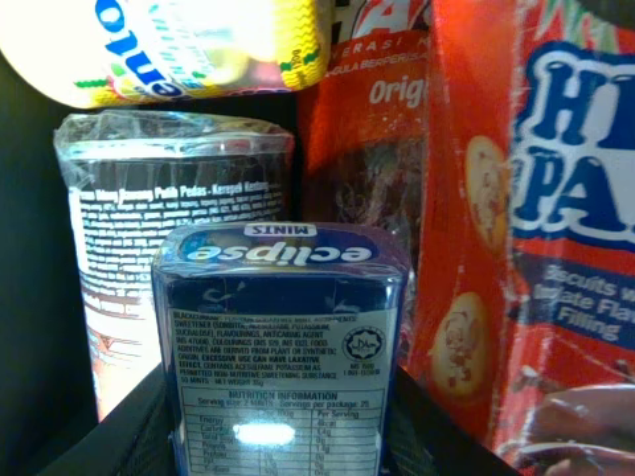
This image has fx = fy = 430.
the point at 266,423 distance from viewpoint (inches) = 2.8
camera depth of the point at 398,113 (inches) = 4.7
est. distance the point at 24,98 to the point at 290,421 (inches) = 4.9
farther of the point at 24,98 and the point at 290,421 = point at 24,98
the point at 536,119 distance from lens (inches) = 2.5
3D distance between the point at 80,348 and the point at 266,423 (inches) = 4.5
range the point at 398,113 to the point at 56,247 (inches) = 4.7
